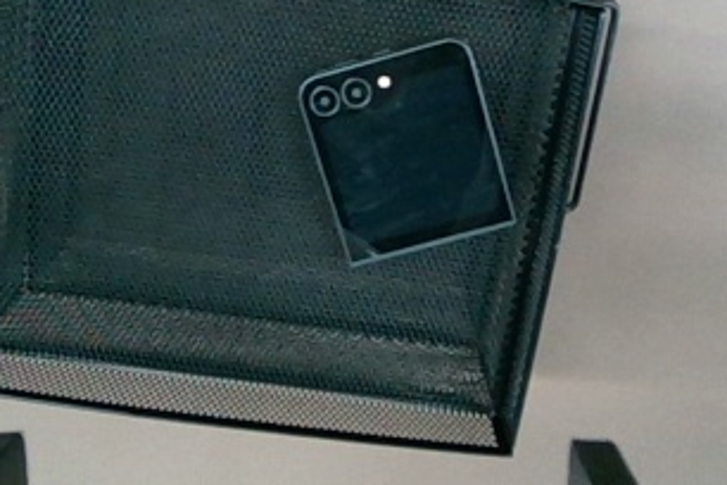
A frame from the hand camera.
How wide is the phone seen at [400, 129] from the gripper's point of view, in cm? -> roughly 7.0 centimeters
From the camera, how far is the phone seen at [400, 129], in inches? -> Around 14.6 inches.
